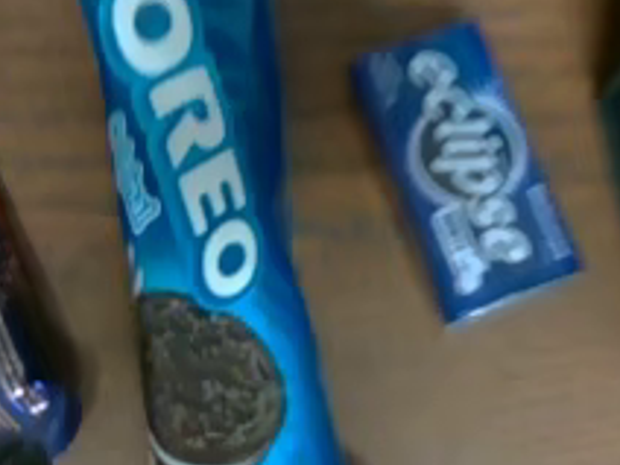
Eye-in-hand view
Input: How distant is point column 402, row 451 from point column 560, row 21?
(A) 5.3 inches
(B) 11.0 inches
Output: (A)
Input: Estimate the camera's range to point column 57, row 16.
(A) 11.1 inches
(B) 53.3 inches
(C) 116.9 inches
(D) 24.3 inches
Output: (A)
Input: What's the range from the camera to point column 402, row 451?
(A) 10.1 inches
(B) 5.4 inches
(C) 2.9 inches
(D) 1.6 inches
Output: (A)
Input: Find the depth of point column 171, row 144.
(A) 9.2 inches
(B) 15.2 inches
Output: (A)
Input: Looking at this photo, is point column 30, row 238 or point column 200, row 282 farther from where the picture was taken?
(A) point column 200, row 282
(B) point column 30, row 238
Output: (B)
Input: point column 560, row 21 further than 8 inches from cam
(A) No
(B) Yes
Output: (B)
